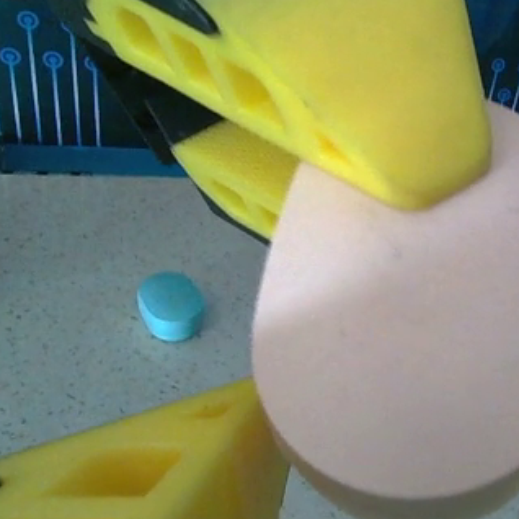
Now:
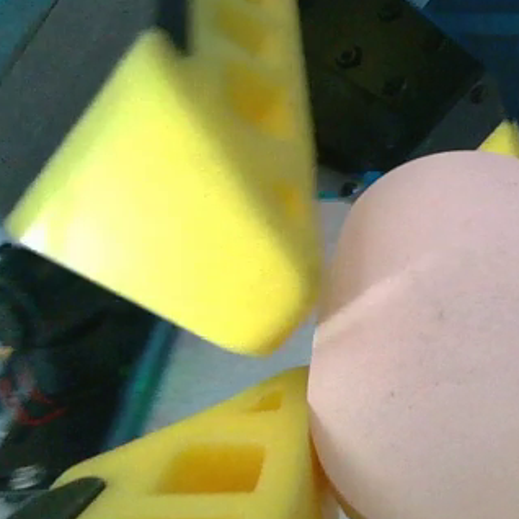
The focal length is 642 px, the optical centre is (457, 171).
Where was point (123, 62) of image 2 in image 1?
moved
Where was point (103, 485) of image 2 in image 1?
on the gripper
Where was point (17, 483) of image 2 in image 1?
out of view
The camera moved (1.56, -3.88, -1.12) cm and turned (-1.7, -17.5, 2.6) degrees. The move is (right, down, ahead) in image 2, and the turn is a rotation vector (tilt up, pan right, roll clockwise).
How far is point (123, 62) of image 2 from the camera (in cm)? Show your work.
In image 1: it moved, so can't triangulate
Estimated depth ~ 7.8 cm
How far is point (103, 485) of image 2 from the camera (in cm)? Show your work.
In image 1: it moves with the camera, so can't triangulate
Estimated depth ~ 6.2 cm
